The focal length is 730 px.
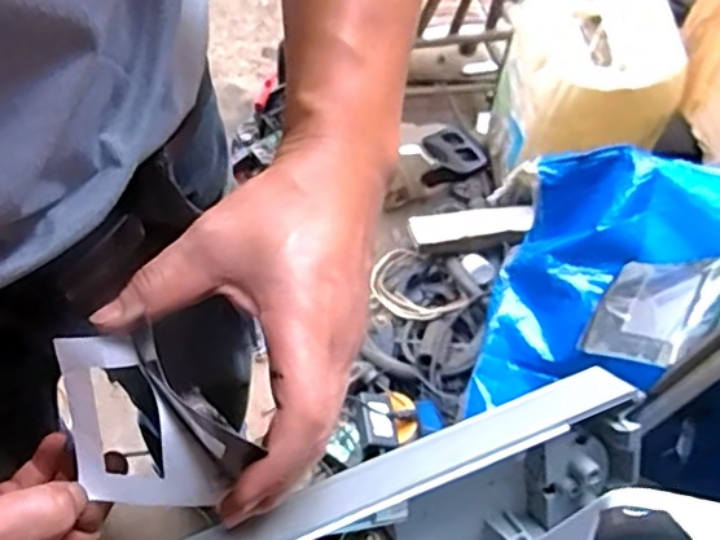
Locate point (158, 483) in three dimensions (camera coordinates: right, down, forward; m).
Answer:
(-0.092, 0.098, 0.318)

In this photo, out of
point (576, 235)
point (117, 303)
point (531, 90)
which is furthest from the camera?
point (531, 90)

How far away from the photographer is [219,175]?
20.75 inches

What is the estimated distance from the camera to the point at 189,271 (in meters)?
0.301

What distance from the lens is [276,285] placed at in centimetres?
29.1

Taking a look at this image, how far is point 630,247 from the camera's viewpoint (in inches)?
18.48

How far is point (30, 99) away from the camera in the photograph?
304mm

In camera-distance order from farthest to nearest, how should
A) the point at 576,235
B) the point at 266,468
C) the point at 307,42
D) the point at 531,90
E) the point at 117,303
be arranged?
the point at 531,90, the point at 576,235, the point at 307,42, the point at 117,303, the point at 266,468

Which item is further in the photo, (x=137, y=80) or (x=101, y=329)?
(x=137, y=80)

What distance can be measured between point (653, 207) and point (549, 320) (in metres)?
0.083

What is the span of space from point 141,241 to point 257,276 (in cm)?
16.8

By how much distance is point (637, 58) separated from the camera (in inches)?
52.61

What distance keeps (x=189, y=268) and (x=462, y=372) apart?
3.541 feet

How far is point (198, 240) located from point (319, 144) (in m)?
0.066

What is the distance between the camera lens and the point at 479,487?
14.82 inches

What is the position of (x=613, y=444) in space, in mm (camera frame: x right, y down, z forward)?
(114, 84, 367)

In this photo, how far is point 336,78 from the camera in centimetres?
33.4

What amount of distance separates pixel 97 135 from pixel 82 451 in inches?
6.03

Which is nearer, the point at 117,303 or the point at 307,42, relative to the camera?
the point at 117,303

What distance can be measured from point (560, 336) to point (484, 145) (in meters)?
1.210

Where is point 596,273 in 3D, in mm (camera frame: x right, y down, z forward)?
(132, 6, 474)

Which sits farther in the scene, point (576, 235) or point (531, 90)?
point (531, 90)

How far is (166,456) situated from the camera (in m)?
0.317
